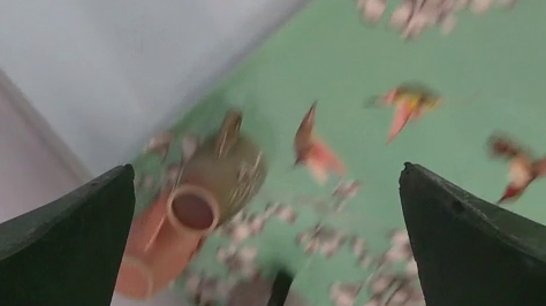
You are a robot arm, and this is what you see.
What's the distance to the tray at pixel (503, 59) from the camera position?
A. 0.629 m B. 0.326 m
Answer: B
Would a move to the left bring the gripper in line with the tray?
A. No B. Yes
Answer: A
